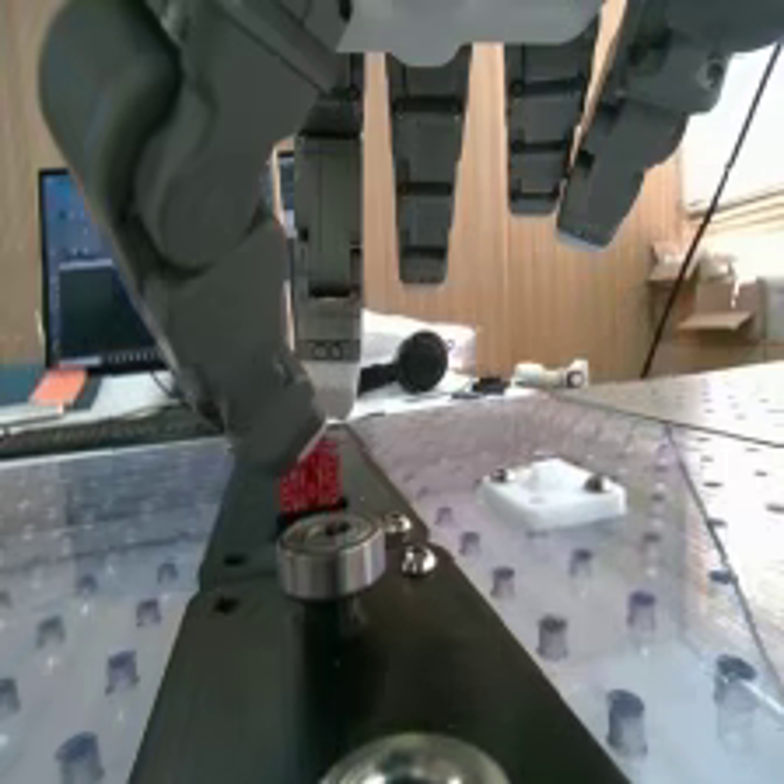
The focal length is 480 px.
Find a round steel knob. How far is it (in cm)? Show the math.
Location: (337, 554)
Edges: (278, 556), (383, 556)
Apparent size = 383 − 278 = 105 px
True size ≈ 2.2 cm
Depth = focal length × true size ÷ apparent size = 480 × 2.2 ÷ 105 = 10.1 cm
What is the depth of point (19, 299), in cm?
237.8
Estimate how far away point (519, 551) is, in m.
0.149
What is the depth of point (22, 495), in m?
0.272
